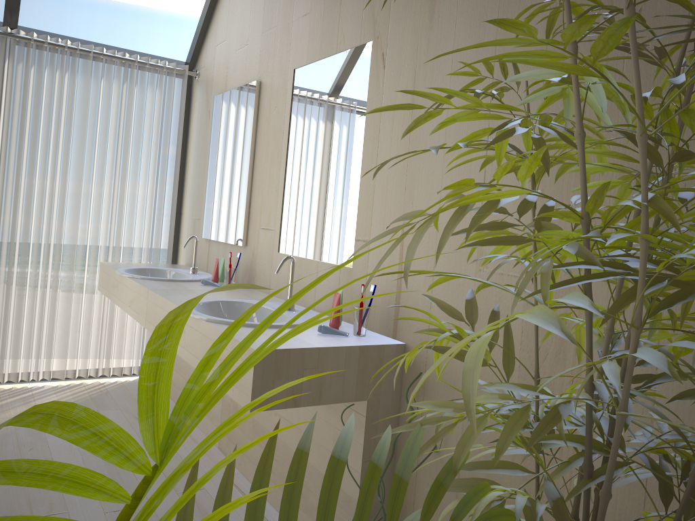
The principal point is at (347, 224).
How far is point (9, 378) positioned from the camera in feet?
11.8

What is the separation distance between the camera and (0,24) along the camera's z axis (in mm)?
3561

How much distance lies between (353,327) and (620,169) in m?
1.44

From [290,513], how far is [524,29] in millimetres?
439

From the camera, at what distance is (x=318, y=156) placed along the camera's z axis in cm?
256

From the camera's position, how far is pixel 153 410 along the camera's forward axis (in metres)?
0.22

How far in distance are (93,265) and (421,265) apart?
2616 millimetres

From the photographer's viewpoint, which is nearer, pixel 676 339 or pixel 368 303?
pixel 676 339

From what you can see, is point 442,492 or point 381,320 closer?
point 442,492

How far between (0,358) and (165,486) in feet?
12.7

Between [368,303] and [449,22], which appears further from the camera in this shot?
[368,303]

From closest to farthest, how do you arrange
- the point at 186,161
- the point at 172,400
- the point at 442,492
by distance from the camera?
the point at 442,492, the point at 172,400, the point at 186,161

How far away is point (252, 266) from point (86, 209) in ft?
4.47

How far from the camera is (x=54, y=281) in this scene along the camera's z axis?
3677 mm

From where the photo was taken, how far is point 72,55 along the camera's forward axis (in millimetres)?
3681

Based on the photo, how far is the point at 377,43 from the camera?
223cm

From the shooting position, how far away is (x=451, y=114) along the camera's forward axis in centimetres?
185

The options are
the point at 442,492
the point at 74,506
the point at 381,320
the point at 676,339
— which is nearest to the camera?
the point at 442,492

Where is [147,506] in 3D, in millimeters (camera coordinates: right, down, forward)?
(-101, 142, 302)

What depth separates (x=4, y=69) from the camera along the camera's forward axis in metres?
3.46

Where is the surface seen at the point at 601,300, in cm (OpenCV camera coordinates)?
(58, 17, 137)

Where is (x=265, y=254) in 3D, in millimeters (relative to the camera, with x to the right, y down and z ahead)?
(-399, 148, 2932)

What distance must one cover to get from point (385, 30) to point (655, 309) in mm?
1769
